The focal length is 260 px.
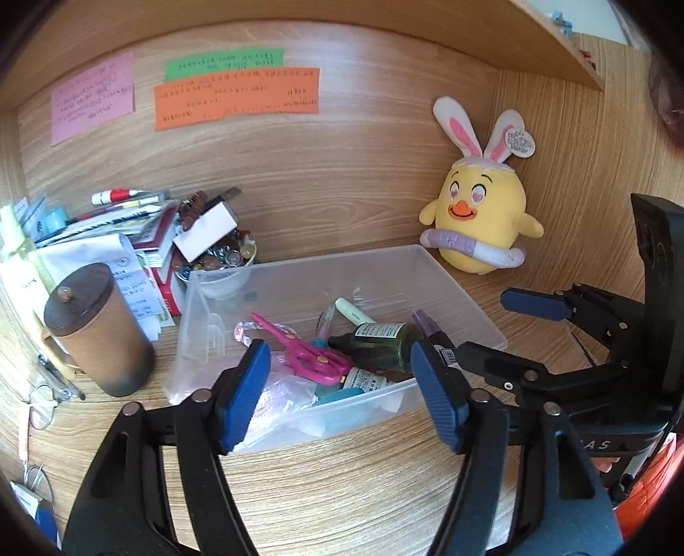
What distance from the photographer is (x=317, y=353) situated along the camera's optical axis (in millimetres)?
226

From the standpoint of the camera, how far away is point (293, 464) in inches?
6.65

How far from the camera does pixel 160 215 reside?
237mm

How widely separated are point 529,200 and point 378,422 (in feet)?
1.297

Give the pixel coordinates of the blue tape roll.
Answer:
(342, 396)

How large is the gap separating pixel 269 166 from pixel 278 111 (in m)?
0.074

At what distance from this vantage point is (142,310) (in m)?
0.238

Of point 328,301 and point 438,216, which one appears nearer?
point 328,301

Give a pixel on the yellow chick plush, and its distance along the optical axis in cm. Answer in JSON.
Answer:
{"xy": [481, 223], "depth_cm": 31.8}

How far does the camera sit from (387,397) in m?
0.160

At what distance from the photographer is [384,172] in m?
0.376

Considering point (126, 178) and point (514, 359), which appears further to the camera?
point (126, 178)

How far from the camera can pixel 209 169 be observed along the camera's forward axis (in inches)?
11.20

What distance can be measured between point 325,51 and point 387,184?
22.6cm

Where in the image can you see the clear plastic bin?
[453, 295]

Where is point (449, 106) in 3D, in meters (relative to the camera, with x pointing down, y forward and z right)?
(-0.255, 0.310, 0.161)

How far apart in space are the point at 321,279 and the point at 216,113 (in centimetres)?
24.1

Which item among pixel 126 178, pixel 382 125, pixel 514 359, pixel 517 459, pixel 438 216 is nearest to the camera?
pixel 514 359

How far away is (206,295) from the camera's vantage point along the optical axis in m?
0.262

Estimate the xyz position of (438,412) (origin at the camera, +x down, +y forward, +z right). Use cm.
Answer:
(4.5, 7.4, 3.2)
